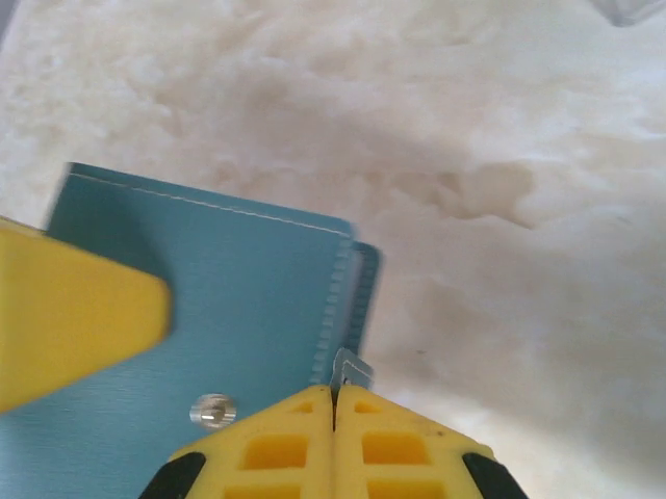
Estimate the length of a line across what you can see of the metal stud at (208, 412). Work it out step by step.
True span ≈ 1.1 cm
Endpoints: (189, 412), (236, 412)
Span in the image = 236 - 189 = 47 px
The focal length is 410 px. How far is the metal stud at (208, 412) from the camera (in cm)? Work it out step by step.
Depth = focal length × true span / span in the image = 410 × 1.1 / 47 = 9.6 cm
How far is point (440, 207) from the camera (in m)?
0.180
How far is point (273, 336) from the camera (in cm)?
10.0
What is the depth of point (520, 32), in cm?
18.0
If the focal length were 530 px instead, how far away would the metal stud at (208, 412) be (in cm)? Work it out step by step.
Depth = focal length × true span / span in the image = 530 × 1.1 / 47 = 12.4 cm
